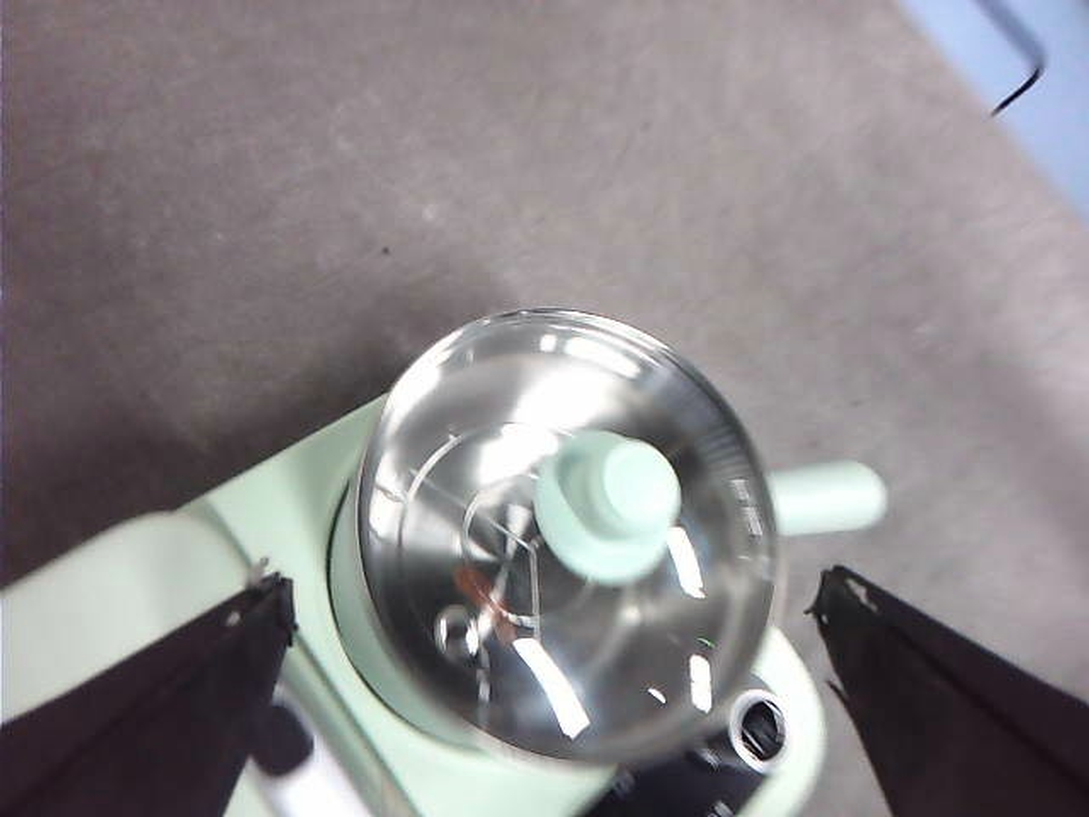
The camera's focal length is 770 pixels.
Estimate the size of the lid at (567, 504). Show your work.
Real size: about 15.5 cm
Endpoints: (567, 312), (567, 758)
Apparent size = 758 - 312 = 446 px
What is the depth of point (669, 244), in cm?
52.4
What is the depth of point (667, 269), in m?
0.52
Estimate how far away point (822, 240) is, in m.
0.58
